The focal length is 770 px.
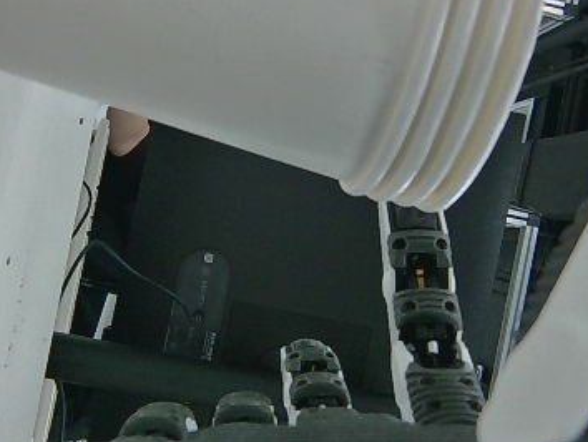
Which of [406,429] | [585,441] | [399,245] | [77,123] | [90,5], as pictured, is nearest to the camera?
[585,441]

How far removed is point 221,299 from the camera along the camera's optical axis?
2.132ft

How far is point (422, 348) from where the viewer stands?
0.196 m

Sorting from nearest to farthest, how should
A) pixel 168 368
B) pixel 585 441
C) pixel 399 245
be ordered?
1. pixel 585 441
2. pixel 399 245
3. pixel 168 368

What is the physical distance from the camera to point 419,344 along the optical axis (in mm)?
198

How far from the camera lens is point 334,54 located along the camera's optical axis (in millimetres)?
146

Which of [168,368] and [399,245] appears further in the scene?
[168,368]

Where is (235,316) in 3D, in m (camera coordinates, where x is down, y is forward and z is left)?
(0.081, 0.649, 0.050)

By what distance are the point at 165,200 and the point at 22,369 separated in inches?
11.47

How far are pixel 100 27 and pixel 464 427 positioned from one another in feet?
0.328

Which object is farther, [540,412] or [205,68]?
[205,68]

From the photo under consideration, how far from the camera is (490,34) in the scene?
144 mm

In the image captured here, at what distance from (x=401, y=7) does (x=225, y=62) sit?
0.035 meters

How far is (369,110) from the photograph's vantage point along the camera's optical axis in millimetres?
152

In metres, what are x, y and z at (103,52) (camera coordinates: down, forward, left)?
(-0.034, 0.153, 0.038)

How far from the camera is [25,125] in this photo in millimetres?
288

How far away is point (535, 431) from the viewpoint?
7.9 cm

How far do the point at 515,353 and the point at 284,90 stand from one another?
0.083 m

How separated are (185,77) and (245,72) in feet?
0.042

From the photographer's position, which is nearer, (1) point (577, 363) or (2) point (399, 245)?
(1) point (577, 363)

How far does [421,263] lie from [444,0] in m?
0.098

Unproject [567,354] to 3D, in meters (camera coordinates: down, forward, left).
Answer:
(0.014, 0.080, -0.028)

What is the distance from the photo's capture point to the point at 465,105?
5.87 inches
